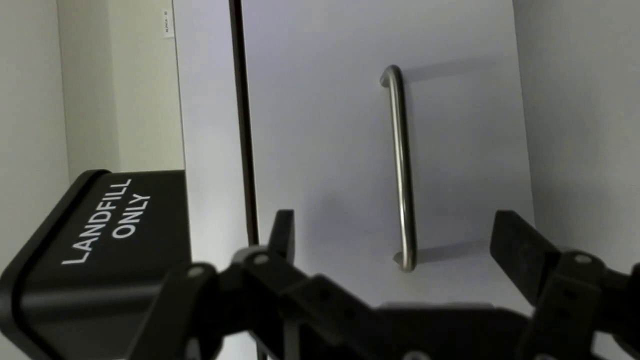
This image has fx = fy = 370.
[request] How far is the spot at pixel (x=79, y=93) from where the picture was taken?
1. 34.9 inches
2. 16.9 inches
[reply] 1.
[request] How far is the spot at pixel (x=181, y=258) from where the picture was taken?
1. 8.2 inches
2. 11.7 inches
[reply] 2.
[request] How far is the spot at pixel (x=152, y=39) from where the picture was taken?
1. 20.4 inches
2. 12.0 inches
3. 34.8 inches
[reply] 3.
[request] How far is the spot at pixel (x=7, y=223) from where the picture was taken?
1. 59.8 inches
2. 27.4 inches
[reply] 2.
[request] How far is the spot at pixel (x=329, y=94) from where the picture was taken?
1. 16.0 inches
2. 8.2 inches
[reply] 2.
